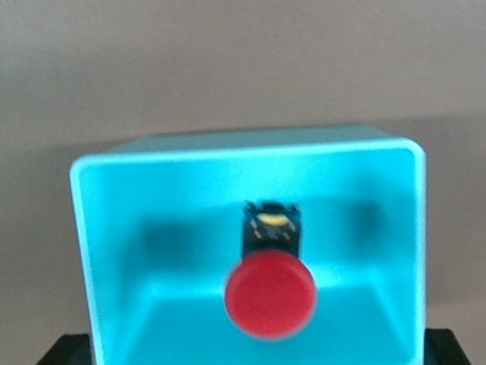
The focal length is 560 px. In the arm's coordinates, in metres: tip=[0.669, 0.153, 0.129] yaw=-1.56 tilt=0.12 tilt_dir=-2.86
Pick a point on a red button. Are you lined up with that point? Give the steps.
Red button: at (271, 297)
Spot straight below the gripper: (266, 240)
Gap right in the picture ≈ 0.001 m
Gap up in the picture ≈ -0.017 m
Picture right, in the arm's axes = (cos(yaw), sin(yaw)) = (cos(-1.56), sin(-1.56)) = (0.011, -1.000)
Picture up, in the arm's axes = (-sin(yaw), cos(yaw)) = (1.000, 0.011)
Move = gap right × picture right + gap up × picture up = 0.001 × (0.011, -1.000) + (-0.017) × (1.000, 0.011) = (-0.017, -0.001) m
Goal = tip + move = (0.669, 0.153) + (-0.017, -0.001) = (0.652, 0.152) m
Length of the move = √((-0.017)² + (-0.001)²) = 0.017 m
Lined up (within 0.02 m)? 0.017 < 0.02, so yes
